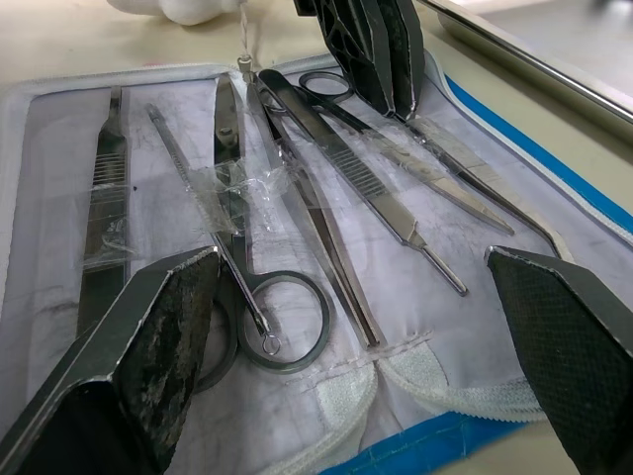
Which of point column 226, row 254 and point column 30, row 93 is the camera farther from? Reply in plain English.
Point column 30, row 93, I'd say.
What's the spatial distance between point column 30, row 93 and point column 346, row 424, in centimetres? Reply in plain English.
approx 17.5 cm
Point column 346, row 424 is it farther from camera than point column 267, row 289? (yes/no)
No.
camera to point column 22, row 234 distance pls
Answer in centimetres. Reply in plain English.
It's 11.0 cm away.
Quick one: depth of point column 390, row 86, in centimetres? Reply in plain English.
About 15.1 cm.
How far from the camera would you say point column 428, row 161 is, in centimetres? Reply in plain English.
13.7 cm from the camera.
